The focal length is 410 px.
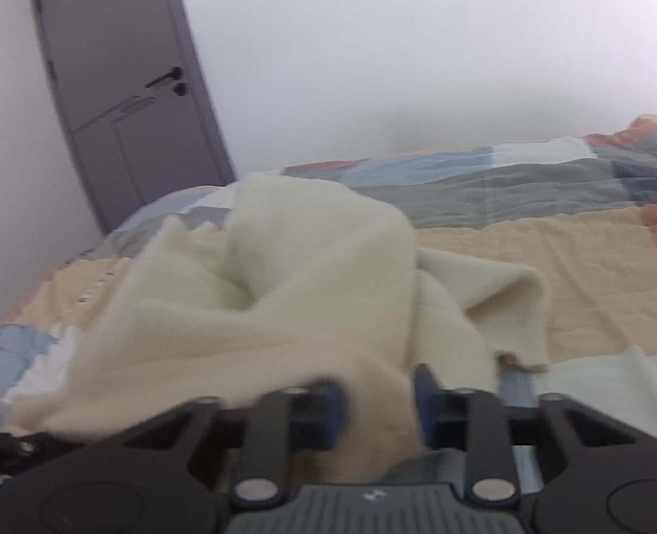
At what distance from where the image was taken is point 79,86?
1.451m

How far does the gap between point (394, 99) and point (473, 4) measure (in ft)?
1.210

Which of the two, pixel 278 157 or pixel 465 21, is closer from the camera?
pixel 465 21

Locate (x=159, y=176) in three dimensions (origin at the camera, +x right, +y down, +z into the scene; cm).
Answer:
(-70.3, -37.2, 155.3)

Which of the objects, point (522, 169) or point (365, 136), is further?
point (365, 136)

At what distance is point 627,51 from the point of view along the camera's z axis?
2.566ft

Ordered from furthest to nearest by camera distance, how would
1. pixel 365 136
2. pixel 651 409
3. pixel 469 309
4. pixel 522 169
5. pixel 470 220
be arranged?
pixel 365 136
pixel 522 169
pixel 470 220
pixel 469 309
pixel 651 409

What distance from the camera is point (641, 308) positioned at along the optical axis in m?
0.256

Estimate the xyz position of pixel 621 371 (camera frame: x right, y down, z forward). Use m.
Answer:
(0.193, 0.070, 0.214)

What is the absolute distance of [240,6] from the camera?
109.2 cm

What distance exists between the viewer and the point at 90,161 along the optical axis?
5.406 ft

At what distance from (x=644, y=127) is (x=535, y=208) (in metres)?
0.369

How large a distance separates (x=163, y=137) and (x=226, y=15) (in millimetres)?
545

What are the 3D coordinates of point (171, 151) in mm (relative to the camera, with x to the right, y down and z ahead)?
(-626, -449, 1473)

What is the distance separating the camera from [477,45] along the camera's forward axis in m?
0.948

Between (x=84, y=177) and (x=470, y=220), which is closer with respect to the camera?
(x=470, y=220)

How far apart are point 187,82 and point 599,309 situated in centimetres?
143.6

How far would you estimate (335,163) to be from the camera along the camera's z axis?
0.828m

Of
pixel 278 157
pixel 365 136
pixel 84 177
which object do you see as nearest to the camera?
pixel 365 136

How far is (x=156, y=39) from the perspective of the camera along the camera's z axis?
1.233m

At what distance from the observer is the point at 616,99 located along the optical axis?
34.12 inches

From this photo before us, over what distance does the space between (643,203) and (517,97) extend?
753 millimetres

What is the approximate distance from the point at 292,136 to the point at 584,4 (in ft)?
3.244
